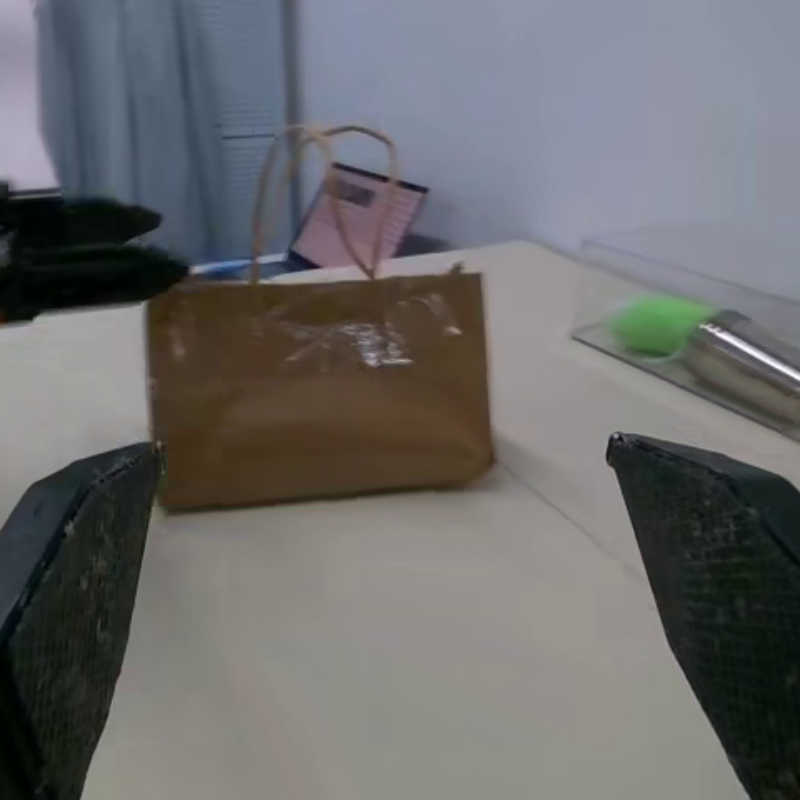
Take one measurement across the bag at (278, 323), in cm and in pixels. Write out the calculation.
Actual size ~ 18.9 cm
Endpoints: (149, 333), (481, 309)
Apparent size = sqrt((481 - 149)**2 + (333 - 309)**2) = 333 px
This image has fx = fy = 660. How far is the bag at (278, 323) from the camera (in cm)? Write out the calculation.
Depth = focal length * actual size / apparent size = 660 * 18.9 / 333 = 37.5 cm
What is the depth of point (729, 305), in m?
0.490
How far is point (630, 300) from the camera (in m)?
0.562
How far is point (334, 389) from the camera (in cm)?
37.6
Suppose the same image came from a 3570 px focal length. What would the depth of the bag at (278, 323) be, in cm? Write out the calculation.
Depth = focal length * actual size / apparent size = 3570 * 18.9 / 333 = 202.6 cm
